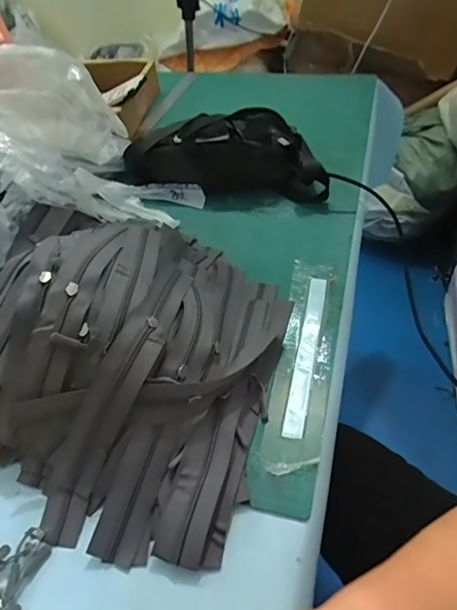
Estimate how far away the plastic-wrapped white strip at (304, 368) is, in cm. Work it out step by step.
Endpoints: (321, 279), (291, 439)
Actual size ≈ 17.7 cm
Size in pixels = √((321 − 291)² + (439 − 279)²) = 163 px
Focal length ≈ 460 px
Depth = focal length × actual size ÷ size in pixels = 460 × 17.7 ÷ 163 = 50.0 cm
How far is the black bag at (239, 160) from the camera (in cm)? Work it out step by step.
Endpoints: (123, 156), (328, 174)
Actual size ≈ 32.0 cm
Size in pixels = √((328 − 123)² + (174 − 156)²) = 206 px
Depth = focal length × actual size ÷ size in pixels = 460 × 32.0 ÷ 206 = 71.5 cm
